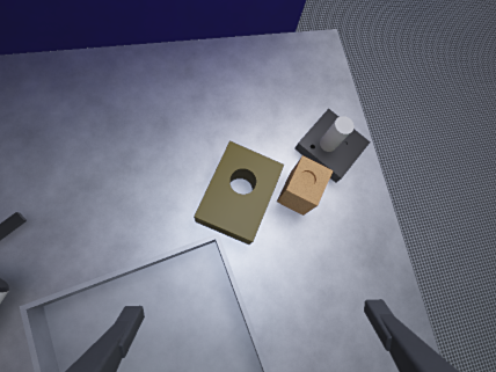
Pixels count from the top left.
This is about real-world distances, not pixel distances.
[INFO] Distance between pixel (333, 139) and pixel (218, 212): 222 millimeters
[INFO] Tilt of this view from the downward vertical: 18°
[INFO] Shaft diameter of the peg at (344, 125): 31 millimeters
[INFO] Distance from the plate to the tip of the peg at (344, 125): 69 millimeters
